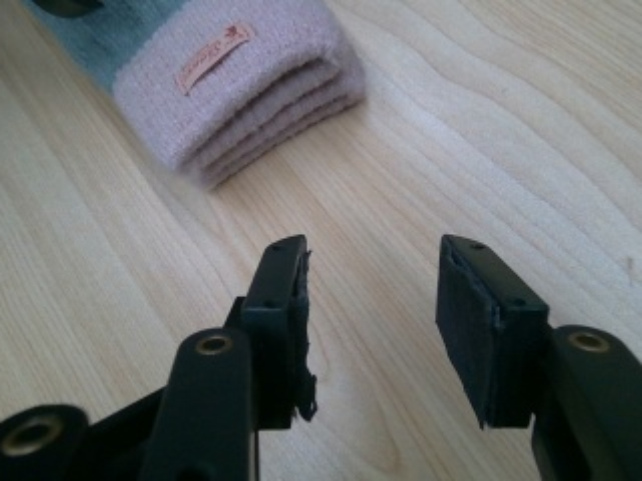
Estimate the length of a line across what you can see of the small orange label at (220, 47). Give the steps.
Real span ≈ 3.1 cm
Edge pixels: (177, 85), (247, 25)
Span in the image = √((247 - 177)² + (85 - 25)²) = 92 px
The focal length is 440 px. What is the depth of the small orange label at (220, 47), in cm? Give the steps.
Depth = focal length · real span / span in the image = 440 · 3.1 / 92 = 14.8 cm
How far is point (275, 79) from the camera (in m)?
0.149
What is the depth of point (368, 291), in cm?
15.4
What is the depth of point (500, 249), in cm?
15.0
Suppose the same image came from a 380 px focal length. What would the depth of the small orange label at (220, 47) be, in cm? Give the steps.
Depth = focal length · real span / span in the image = 380 · 3.1 / 92 = 12.8 cm
